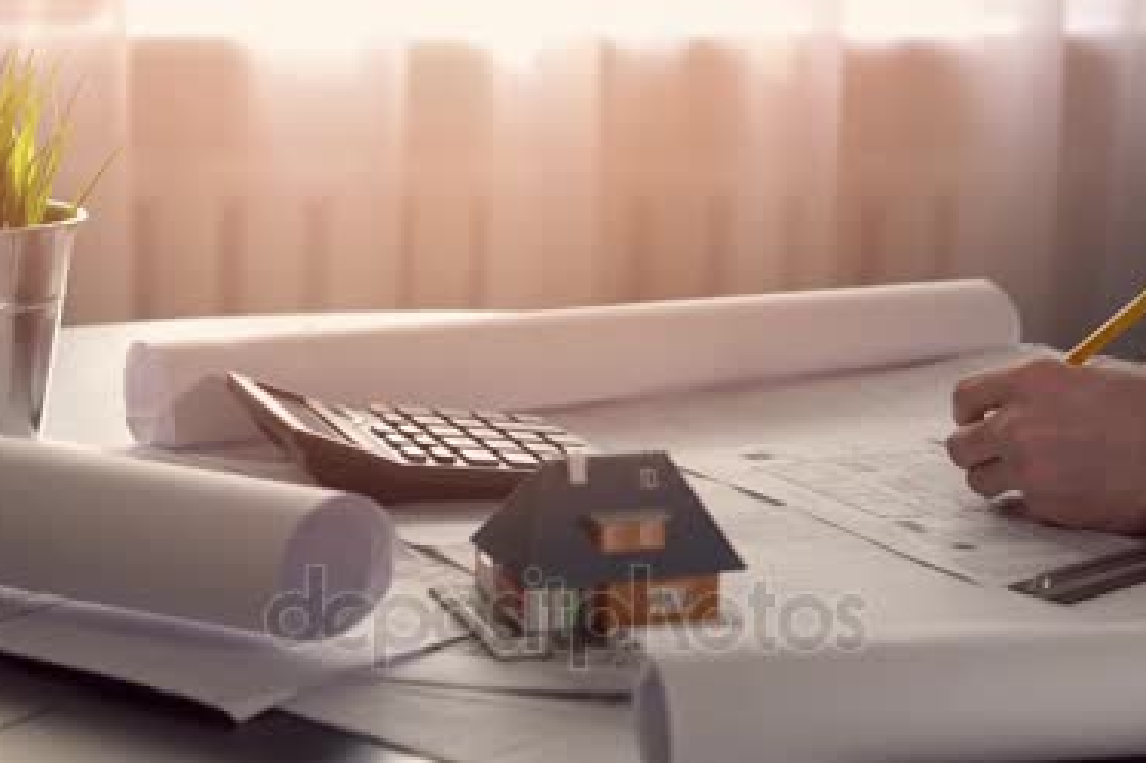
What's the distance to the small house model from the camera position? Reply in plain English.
The small house model sits about 166 centimetres away.

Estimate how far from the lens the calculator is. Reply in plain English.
194 centimetres.

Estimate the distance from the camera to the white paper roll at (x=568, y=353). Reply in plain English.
It's about 214 centimetres away.

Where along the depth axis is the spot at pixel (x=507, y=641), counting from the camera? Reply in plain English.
167 centimetres from the camera.

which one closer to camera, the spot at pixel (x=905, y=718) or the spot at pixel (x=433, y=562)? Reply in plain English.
Going with the spot at pixel (x=905, y=718).

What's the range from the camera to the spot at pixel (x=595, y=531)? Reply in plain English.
Somewhere near 166 centimetres.

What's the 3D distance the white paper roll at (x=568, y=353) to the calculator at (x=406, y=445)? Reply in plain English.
My estimate is 23 centimetres.

